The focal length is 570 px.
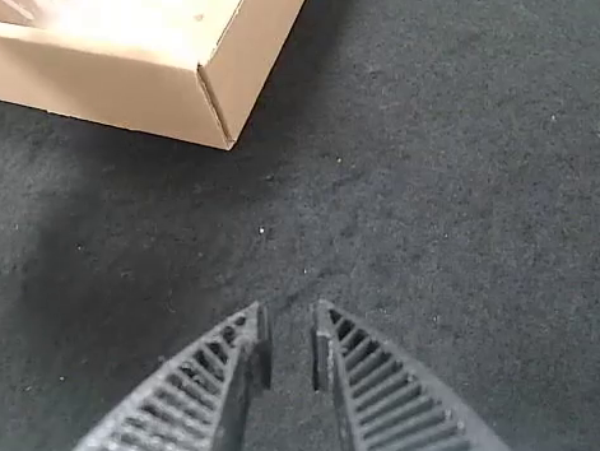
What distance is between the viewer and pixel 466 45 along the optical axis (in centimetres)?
26.4

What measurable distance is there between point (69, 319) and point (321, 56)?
0.161 meters

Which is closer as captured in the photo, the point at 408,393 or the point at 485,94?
the point at 408,393

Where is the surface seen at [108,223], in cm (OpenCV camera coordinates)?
(-8.1, -0.1, 25.0)

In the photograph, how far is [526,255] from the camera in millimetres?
206

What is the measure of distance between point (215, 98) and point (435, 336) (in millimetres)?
122

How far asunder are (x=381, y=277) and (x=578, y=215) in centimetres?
7.7

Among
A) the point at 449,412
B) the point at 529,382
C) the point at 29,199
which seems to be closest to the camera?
the point at 449,412

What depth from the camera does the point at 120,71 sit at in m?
0.230

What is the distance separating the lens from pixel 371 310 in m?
0.210

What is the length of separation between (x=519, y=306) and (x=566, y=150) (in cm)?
7.1

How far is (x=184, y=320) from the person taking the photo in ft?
0.720

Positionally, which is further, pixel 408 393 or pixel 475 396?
pixel 475 396

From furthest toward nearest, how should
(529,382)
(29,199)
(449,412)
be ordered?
(29,199) → (529,382) → (449,412)

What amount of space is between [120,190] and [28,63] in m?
0.062

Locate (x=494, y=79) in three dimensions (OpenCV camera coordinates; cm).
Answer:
(8.5, -6.4, 25.0)

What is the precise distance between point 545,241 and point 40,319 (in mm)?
197

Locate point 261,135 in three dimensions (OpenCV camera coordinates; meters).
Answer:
(-0.017, -0.040, 0.259)

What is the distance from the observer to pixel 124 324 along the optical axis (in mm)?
224

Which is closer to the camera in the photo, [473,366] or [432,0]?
[473,366]

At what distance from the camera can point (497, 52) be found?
25.8 cm

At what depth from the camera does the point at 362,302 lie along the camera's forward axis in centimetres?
21.2

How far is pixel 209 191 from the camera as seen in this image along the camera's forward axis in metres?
0.248
